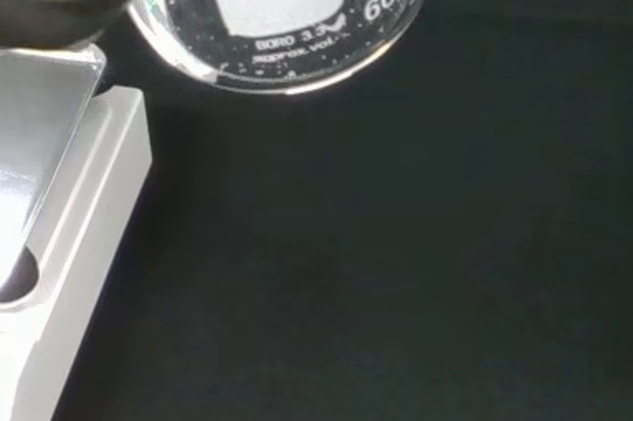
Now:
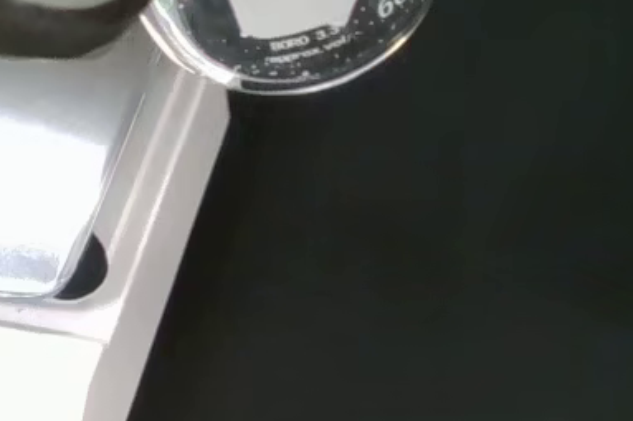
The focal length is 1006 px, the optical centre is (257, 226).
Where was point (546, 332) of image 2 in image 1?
[423, 337]
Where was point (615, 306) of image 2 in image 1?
[482, 315]
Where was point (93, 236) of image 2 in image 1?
[26, 248]
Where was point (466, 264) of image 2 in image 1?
[357, 281]
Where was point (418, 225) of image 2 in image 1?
[317, 248]
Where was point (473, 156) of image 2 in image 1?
[366, 189]
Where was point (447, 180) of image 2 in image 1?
[342, 210]
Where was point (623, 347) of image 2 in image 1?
[488, 349]
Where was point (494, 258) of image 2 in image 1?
[381, 275]
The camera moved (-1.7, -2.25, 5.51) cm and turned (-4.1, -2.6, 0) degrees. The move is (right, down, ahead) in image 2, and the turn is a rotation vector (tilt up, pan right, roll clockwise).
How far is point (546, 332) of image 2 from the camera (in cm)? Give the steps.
Match in image 1: (423, 337)
Lens distortion: small
With the camera's turn undone = (423, 337) rotated by (4.1, 2.6, 0) degrees = (469, 265)
Parallax in x = 469 - 546 = -77 px
Pixels from centre = 469 - 257 = 212 px
Depth = (focal length * move right - pixels from centre * move ahead) / parallax = (1006 * (-1.7) - 212 * 5.51) / (-77) = (-1710.2 - 1168.12) / (-77) = -2878.32 / (-77) = 37.4 cm
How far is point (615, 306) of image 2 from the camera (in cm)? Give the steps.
Match in image 1: (482, 315)
Lens distortion: small
With the camera's turn undone = (482, 315) rotated by (4.1, 2.6, 0) degrees = (530, 243)
Parallax in x = 530 - 615 = -85 px
Pixels from centre = 530 - 257 = 273 px
Depth = (focal length * move right - pixels from centre * move ahead) / parallax = (1006 * (-1.7) - 273 * 5.51) / (-85) = (-1710.2 - 1504.23) / (-85) = -3214.43 / (-85) = 37.8 cm
